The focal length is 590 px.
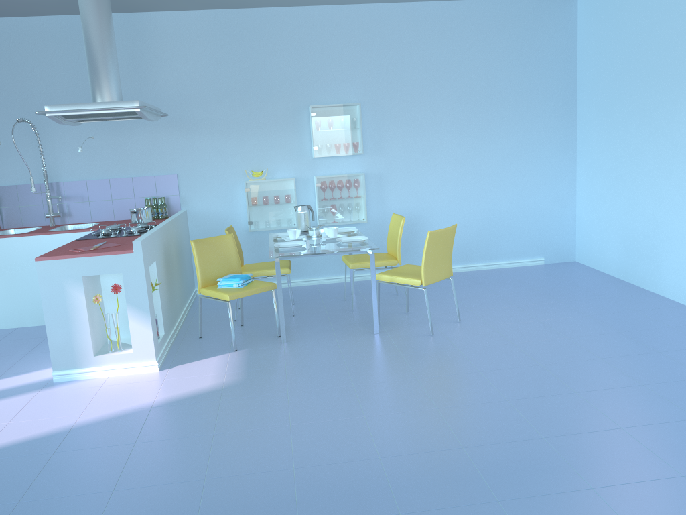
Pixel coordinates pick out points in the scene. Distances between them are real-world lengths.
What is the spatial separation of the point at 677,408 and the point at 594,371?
1.71ft

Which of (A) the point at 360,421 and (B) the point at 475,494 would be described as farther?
(A) the point at 360,421

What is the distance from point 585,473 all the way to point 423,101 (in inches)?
156

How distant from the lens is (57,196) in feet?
17.1

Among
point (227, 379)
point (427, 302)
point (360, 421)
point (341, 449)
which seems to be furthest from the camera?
point (427, 302)

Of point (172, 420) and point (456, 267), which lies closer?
point (172, 420)

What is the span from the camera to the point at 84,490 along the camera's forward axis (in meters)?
2.34

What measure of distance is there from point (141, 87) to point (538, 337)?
12.6ft

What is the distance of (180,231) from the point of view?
4.94 m

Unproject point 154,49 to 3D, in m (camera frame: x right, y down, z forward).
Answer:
(-1.63, -1.79, 5.13)

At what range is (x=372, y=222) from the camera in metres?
5.62

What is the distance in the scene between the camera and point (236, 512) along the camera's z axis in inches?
83.8

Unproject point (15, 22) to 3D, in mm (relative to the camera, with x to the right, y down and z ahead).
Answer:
(-2736, -1959, 4957)

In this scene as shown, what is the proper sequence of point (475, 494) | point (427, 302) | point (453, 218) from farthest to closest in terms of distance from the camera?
point (453, 218)
point (427, 302)
point (475, 494)

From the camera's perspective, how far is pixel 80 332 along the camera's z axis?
11.5 ft

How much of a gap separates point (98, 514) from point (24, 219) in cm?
382

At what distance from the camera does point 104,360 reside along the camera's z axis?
3.56m

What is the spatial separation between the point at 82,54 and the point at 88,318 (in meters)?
2.70

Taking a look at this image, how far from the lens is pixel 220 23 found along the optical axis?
16.9ft

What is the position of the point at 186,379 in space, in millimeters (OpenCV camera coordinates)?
(-905, 707, 3436)

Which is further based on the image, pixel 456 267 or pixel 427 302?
pixel 456 267

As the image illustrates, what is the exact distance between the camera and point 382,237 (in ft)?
18.6

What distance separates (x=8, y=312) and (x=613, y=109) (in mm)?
5259
